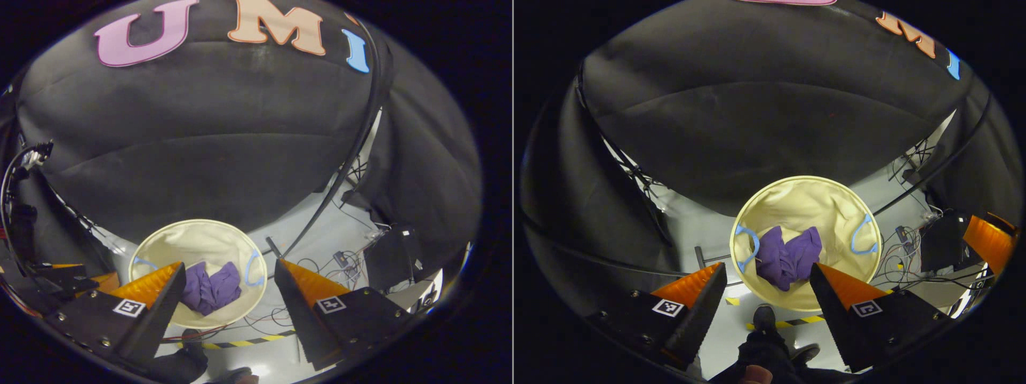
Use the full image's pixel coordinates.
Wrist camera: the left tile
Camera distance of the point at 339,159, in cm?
74.3 centimetres
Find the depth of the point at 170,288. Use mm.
90 millimetres
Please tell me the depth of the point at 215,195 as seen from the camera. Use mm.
602 millimetres
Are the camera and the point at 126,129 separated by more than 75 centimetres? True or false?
false
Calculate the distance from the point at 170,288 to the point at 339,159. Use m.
0.838 metres
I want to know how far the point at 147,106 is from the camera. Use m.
0.310 metres
